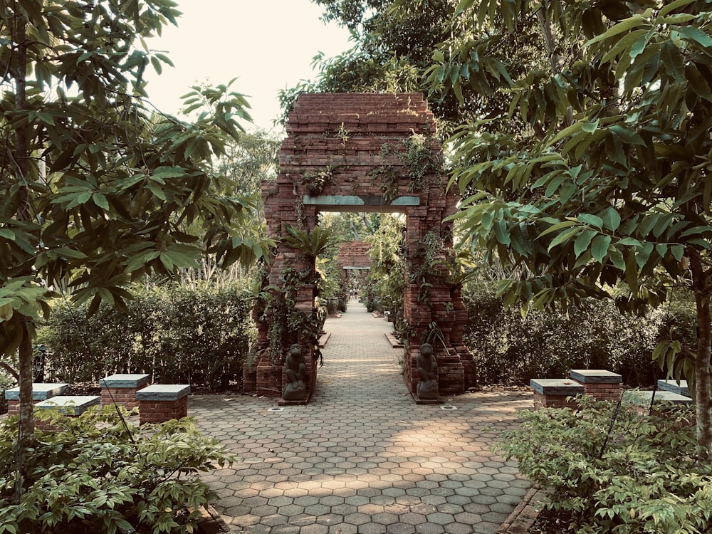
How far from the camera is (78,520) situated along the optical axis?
3.11 meters

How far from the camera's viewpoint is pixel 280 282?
8.36 m

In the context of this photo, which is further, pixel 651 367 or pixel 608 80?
pixel 651 367

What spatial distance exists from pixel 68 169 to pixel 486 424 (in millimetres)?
5990

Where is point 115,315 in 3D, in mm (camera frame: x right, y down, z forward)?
(-4521, 904, 8523)

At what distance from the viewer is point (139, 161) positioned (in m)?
3.14

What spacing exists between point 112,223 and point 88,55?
1049 millimetres

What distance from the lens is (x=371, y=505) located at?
13.3ft

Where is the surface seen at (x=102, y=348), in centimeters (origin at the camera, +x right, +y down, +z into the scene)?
(-476, 153, 849)

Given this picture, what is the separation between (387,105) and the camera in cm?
895

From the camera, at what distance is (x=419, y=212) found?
332 inches

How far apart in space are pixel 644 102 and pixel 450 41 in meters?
2.68

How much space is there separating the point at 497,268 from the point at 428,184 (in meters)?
6.35

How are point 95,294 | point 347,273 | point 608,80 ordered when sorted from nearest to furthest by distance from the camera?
point 95,294
point 608,80
point 347,273

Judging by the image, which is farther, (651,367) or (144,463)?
(651,367)

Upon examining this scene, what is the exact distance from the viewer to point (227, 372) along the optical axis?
8.82 m

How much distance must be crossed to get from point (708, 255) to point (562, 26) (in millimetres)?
1947

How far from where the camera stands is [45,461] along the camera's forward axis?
10.3ft

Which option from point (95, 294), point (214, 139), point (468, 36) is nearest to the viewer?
point (95, 294)

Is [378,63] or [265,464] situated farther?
[378,63]

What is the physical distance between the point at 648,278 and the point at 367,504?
127 inches

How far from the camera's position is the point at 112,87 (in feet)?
10.5

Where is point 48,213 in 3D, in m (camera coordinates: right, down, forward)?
(-2.05, -0.36, 3.03)
